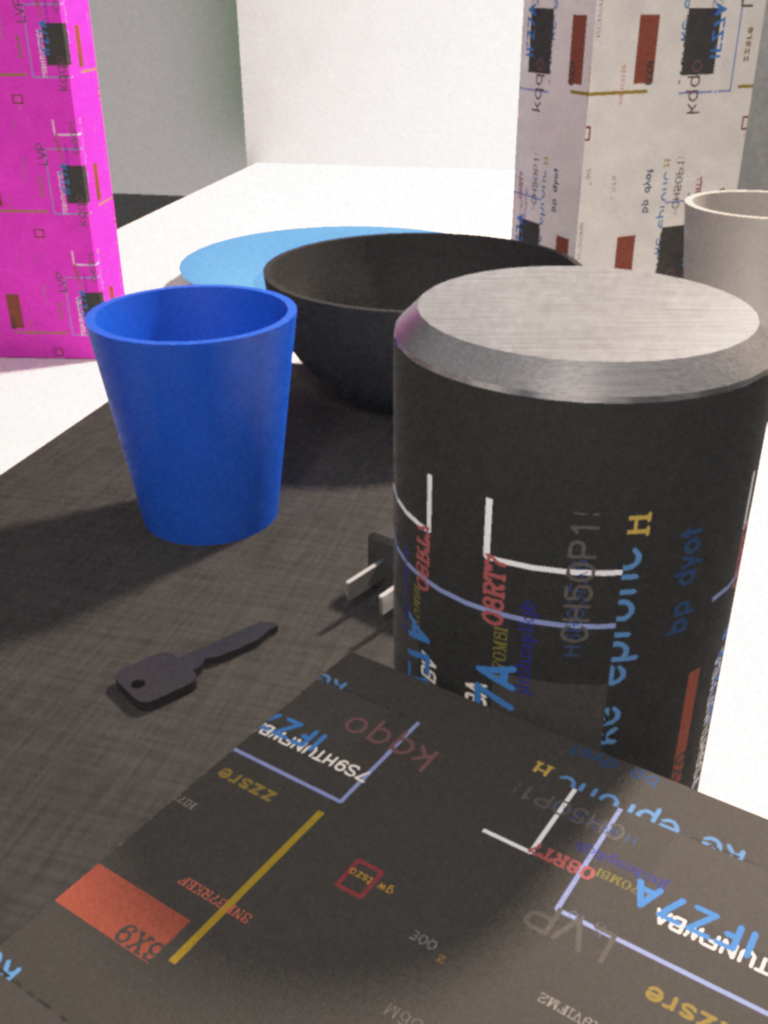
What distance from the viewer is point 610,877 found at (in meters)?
0.14

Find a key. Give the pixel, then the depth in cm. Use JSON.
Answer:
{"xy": [180, 673], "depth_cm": 27.6}

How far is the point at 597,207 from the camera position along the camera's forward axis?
0.48 metres

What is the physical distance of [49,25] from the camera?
0.45 meters

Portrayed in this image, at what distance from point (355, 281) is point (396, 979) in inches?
16.60

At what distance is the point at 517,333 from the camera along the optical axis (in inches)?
6.31

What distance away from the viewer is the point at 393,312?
388mm

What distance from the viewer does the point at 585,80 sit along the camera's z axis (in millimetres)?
457

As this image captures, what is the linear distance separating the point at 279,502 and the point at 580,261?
21.7cm

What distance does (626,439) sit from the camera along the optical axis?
14.9cm

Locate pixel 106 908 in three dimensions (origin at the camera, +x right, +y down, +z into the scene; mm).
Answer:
(-38, 55, 137)

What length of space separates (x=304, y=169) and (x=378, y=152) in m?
0.08

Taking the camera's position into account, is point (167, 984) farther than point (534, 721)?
No

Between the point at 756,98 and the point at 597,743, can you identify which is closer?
the point at 597,743

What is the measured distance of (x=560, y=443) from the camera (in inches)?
5.93

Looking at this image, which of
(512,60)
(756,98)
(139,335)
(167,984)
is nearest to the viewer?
(167,984)

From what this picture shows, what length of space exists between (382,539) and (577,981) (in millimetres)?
192

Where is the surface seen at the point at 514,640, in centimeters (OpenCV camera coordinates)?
(2.2, 2.2, 16.9)
